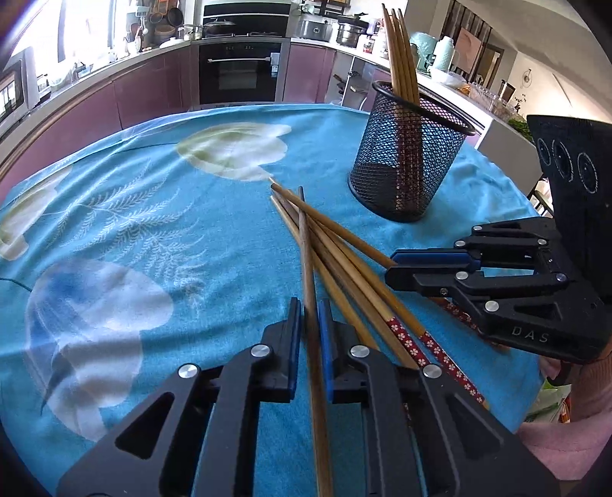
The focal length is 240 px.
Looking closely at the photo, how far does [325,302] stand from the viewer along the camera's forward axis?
0.118m

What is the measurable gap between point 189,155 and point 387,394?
0.243 metres

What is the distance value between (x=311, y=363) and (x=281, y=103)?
7.965 feet

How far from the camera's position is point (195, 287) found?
0.411 feet

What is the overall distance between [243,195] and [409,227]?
139 mm

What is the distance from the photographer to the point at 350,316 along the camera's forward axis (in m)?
0.127

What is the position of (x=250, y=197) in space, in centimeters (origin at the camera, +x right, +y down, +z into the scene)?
(-4.5, -3.9, 17.9)

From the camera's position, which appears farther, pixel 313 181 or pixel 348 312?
pixel 313 181

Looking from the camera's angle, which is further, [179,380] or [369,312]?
[369,312]

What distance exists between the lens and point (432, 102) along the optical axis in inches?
6.53

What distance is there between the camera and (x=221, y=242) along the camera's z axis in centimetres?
14.8

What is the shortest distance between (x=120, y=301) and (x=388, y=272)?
0.167 metres

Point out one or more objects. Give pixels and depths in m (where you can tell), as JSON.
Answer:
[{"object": "blue tabletop", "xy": [134, 214], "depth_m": 0.148}, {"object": "mesh holder", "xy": [409, 153]}, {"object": "loose chopsticks", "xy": [344, 264], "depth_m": 0.147}]

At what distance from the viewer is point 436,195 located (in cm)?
22.9

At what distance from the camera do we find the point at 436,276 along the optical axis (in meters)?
0.120

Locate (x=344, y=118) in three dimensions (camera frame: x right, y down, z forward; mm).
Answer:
(52, -186, 304)

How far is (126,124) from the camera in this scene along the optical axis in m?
0.735
